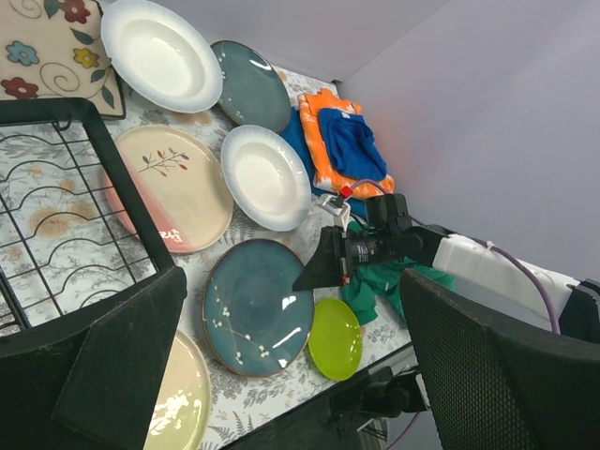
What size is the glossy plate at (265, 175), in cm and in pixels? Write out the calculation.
Real size: about 20.6 cm
Edges: (239, 127), (293, 227)
Size in the image = sqrt((293 - 239)^2 + (227 - 127)^2) = 114 px
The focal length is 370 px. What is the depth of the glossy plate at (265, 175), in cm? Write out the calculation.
Depth = focal length * real size / size in the image = 370 * 20.6 / 114 = 66.9 cm
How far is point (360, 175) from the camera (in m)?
0.819
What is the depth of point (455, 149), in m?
0.854
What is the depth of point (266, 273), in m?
0.629
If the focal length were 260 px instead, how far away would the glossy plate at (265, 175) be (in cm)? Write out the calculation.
Depth = focal length * real size / size in the image = 260 * 20.6 / 114 = 47.0 cm
